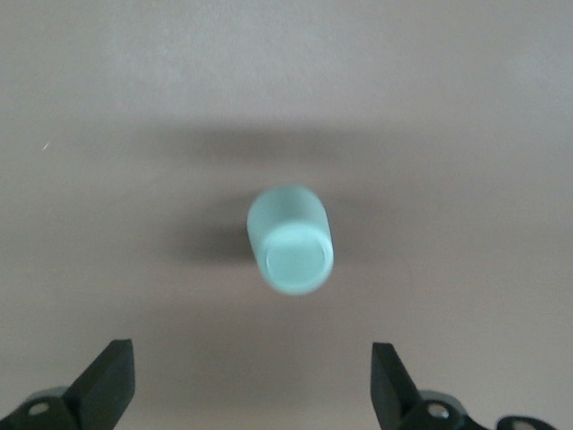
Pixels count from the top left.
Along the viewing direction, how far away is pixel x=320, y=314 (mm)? 408
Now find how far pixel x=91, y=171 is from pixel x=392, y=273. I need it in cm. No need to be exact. 30
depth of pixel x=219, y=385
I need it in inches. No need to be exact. 17
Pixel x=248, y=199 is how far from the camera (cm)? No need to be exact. 37
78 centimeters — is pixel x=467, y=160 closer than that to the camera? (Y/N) Y
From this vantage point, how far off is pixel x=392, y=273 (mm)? 402
